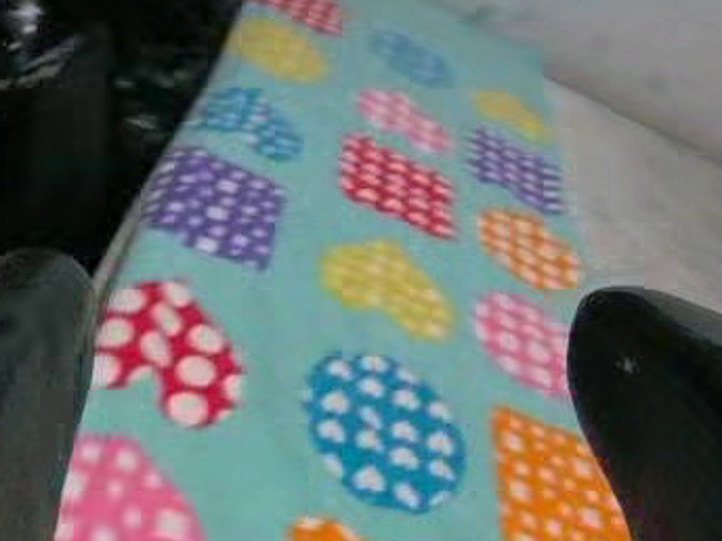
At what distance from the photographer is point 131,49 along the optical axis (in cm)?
87.8

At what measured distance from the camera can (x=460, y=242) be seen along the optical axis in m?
0.837

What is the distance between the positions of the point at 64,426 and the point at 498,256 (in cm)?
78.3

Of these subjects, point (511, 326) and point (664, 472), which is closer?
point (664, 472)

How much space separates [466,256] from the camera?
82.4 centimetres

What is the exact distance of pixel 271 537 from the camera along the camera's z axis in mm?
481

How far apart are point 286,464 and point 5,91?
57.2cm

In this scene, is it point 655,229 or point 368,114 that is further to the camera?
point 655,229

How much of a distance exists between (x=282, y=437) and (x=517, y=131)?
0.695m

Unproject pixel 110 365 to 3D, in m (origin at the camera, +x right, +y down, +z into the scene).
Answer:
(-0.152, 0.058, 0.506)

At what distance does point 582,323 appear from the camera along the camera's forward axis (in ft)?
0.346

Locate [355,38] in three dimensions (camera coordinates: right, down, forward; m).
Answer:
(-0.008, -0.294, 1.083)

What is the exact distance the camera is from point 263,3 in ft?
3.363

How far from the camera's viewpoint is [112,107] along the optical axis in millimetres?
860

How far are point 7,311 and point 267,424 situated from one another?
1.556 feet

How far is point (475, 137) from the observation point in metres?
1.044

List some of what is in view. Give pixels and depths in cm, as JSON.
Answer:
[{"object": "dark bag", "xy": [13, 139], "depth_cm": 85.2}]

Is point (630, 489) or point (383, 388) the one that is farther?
point (383, 388)
